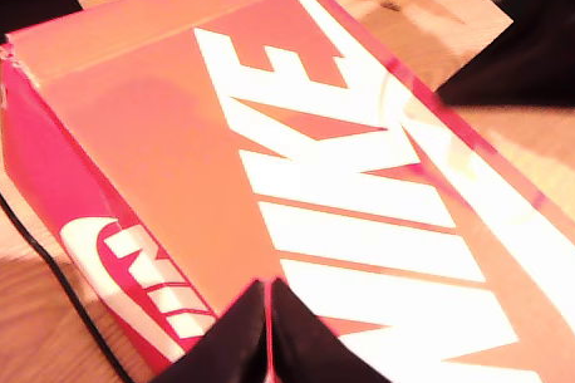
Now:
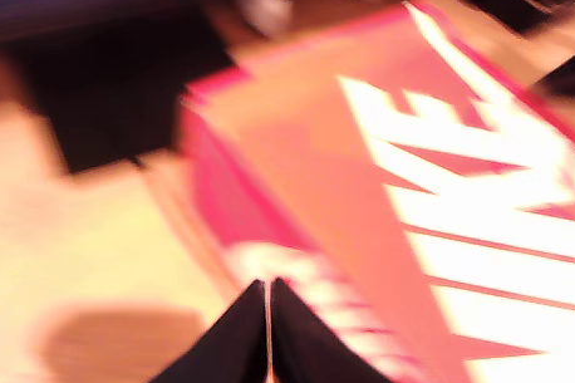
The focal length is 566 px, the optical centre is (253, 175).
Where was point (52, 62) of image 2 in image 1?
out of view
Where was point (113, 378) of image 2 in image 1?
out of view
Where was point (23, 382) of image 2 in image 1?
out of view
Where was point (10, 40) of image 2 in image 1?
out of view
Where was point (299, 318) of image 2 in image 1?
on the gripper
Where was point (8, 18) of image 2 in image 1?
out of view
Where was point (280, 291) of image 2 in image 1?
on the gripper
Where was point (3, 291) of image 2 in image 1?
out of view
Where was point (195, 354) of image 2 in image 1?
on the gripper
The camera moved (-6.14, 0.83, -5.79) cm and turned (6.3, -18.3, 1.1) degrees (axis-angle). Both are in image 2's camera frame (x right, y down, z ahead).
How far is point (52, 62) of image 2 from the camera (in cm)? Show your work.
In image 1: out of view, so can't triangulate
Depth by eye ~ 54.3 cm
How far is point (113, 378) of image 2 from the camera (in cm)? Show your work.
In image 1: out of view, so can't triangulate
Depth by eye ~ 37.3 cm
